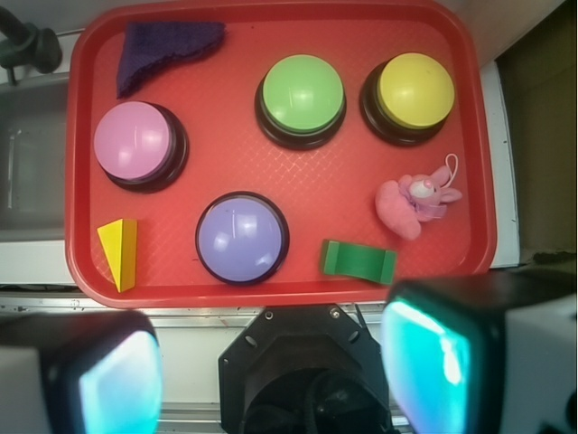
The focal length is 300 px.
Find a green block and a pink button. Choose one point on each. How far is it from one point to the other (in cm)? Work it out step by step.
Green block: pixel (358, 260), depth ~ 26.9 cm
Pink button: pixel (141, 146), depth ~ 26.0 cm
Offset across the image ~ 22.0 cm
Depth offset = 26.9 - 26.0 = 0.9 cm
Straight-line distance = sqrt(offset across the image**2 + depth offset**2) = sqrt(22.0**2 + 0.9**2) = 22.0 cm
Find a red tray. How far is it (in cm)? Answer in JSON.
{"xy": [270, 292], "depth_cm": 27.0}
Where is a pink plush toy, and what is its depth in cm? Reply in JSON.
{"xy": [409, 206], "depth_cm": 26.4}
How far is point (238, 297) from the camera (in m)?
0.268
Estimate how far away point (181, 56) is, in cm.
28.6
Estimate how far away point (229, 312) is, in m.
0.283
